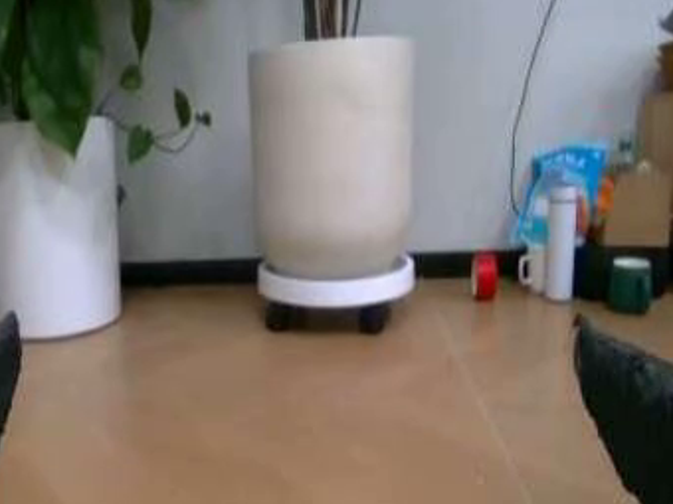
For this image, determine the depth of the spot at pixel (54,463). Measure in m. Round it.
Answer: Its depth is about 1.0 m.
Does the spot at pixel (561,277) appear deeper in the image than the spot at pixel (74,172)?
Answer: Yes.
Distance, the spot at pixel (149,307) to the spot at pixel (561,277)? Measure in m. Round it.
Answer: approx 1.1 m
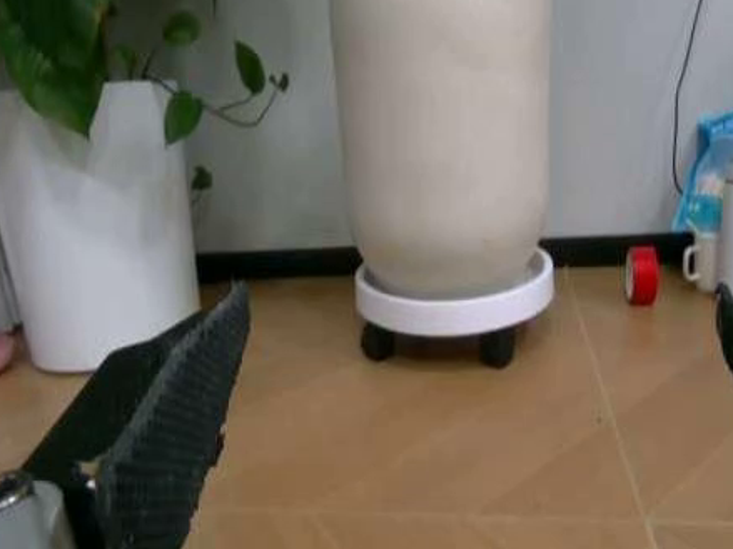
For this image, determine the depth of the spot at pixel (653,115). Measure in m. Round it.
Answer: Its depth is about 1.2 m.
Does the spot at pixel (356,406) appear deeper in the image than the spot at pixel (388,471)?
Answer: Yes.
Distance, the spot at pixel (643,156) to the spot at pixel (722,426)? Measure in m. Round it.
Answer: approx 0.7 m
